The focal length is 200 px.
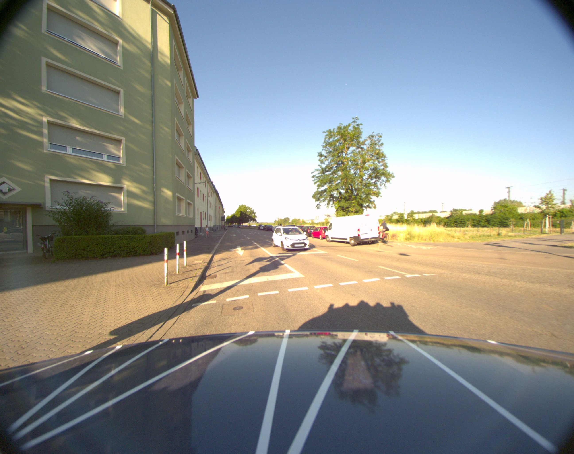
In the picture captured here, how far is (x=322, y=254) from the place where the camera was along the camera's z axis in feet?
36.1

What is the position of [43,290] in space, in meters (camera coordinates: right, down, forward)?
(-6.41, 1.61, 5.28)

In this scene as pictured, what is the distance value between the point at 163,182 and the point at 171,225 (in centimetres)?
313

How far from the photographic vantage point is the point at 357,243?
16.6m

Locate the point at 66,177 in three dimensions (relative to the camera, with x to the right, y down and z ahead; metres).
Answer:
(-11.55, -2.72, 10.49)

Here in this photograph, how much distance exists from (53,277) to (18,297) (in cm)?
225

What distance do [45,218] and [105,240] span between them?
2.21 m

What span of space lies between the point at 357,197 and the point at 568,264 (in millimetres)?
20546

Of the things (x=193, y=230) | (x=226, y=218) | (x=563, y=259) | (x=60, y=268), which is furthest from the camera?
(x=226, y=218)

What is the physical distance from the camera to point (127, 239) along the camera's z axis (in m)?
9.68

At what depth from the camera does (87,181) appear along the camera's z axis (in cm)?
1112

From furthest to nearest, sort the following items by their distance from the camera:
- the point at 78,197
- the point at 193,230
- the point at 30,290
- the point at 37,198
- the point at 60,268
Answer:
the point at 193,230, the point at 78,197, the point at 37,198, the point at 60,268, the point at 30,290

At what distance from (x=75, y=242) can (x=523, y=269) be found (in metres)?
17.8

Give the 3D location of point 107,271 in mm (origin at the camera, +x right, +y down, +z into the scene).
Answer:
(-6749, 1594, 7552)

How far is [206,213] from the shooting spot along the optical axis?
120ft

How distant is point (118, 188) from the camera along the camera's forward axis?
1219cm

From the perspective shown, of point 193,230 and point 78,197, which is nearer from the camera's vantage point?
point 78,197

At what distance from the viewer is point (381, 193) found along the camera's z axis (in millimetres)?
26638

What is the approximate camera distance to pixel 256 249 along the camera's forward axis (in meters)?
14.1

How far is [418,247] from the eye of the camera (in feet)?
47.5

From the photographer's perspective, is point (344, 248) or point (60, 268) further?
point (344, 248)

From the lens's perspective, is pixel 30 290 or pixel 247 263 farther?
pixel 247 263

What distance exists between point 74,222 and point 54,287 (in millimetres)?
4892
